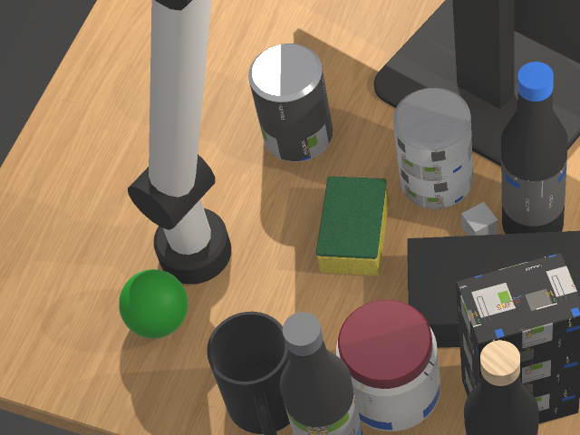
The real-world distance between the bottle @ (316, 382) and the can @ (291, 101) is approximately 0.35m.
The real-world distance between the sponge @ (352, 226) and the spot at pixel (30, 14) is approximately 1.27m.
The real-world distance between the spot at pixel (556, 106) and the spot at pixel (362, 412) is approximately 0.40m.
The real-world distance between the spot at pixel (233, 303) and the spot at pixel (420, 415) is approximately 0.23m.
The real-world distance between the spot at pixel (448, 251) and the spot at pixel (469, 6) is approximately 0.24m.
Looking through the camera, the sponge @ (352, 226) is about 1.39m away.
